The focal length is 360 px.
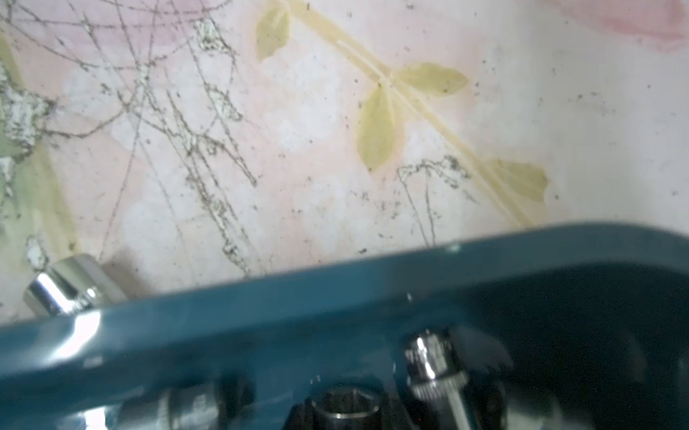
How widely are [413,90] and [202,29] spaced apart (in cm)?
7.7

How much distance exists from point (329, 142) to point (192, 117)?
46 mm

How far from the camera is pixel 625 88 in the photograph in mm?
139

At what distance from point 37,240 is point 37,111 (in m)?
0.04

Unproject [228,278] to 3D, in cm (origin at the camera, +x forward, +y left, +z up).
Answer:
(10.9, 3.6, -1.8)

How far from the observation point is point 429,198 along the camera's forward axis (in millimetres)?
121

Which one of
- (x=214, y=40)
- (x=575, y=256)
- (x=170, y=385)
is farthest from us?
(x=214, y=40)

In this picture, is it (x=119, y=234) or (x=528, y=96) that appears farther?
(x=528, y=96)

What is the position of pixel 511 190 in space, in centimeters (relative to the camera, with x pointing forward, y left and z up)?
(12.5, -5.8, 0.8)

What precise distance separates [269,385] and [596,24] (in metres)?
0.17

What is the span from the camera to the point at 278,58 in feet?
0.41

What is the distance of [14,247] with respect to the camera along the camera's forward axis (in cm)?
10.5

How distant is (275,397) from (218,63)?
0.336 ft

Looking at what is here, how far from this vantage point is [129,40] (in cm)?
12.2

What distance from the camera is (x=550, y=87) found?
13.5cm

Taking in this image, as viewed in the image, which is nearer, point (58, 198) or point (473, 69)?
point (58, 198)

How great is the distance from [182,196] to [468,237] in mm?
94

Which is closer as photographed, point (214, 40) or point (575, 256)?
point (575, 256)

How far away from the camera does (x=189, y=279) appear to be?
0.11m

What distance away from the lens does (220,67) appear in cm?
12.3

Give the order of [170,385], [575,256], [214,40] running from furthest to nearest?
[214,40], [170,385], [575,256]

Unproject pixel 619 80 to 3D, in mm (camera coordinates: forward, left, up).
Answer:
(139, -106, 48)

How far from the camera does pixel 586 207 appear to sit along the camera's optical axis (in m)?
0.13
